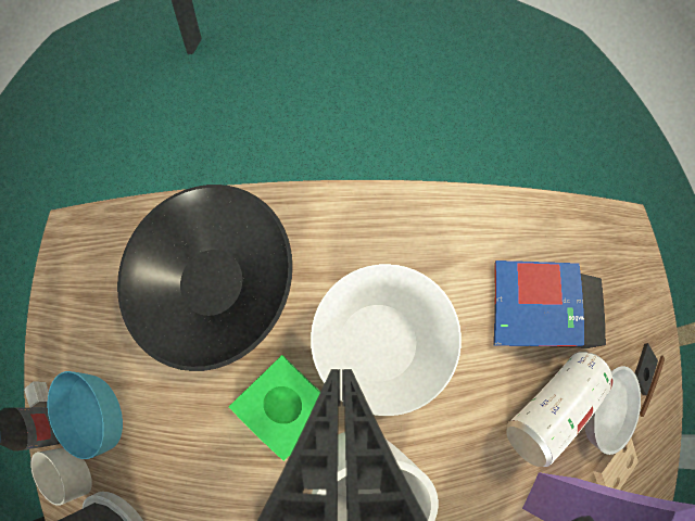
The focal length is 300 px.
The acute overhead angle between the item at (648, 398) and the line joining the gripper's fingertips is 41 deg.
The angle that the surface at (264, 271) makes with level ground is 37 deg.
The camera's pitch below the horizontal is 70 deg.
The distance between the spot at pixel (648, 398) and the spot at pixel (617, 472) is 5.3 inches.
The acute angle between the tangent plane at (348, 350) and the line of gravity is 90 deg.
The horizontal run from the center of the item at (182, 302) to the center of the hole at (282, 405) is 5.4 inches.
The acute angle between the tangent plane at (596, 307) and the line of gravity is 90 deg.
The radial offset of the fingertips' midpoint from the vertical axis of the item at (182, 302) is 5.9 inches.
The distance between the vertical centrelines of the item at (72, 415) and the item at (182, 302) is 8.4 inches.
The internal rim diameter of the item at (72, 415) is 3.6 inches.
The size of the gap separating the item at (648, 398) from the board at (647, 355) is 0.5 inches.
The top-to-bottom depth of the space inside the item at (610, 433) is 0.8 inches.
